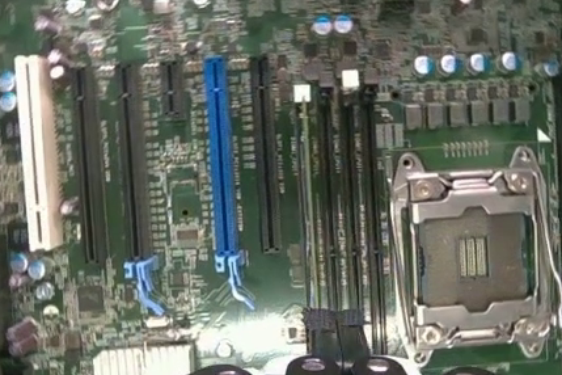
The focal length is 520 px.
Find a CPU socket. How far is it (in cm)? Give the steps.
Pixel: (476, 272)
Edge pixels: (471, 170), (481, 343)
Size in the image = √((481 - 471)² + (343 - 170)²) = 173 px
Real size ≈ 8.3 cm
Distance = focal length · real size / size in the image = 520 · 8.3 / 173 = 24.9 cm
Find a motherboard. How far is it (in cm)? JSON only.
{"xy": [223, 154], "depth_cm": 23.3}
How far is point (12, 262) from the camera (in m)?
0.233
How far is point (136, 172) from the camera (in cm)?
23.9
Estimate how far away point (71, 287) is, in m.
0.242
